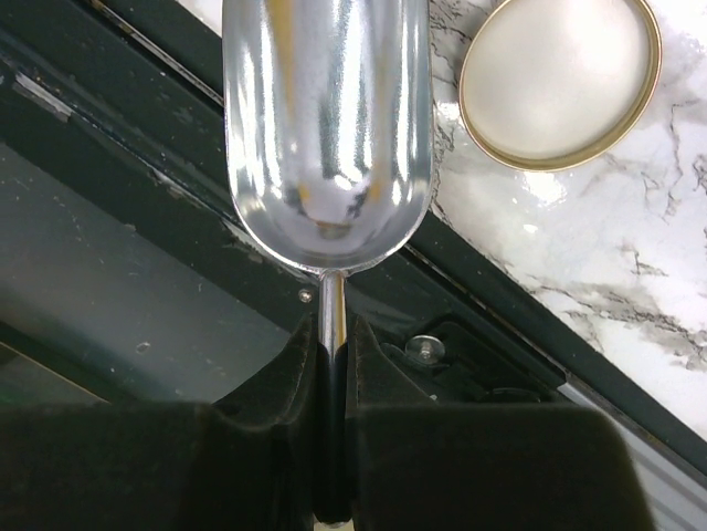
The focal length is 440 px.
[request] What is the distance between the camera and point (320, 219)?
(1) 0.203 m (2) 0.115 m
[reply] 2
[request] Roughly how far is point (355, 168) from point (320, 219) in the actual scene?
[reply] 0.016 m
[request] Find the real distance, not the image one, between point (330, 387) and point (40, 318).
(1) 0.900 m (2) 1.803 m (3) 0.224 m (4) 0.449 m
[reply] 4
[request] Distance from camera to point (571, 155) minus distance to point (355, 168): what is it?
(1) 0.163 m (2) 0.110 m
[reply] 2
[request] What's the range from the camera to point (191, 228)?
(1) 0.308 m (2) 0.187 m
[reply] 1
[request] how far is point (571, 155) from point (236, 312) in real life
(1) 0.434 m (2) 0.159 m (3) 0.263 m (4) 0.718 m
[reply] 3
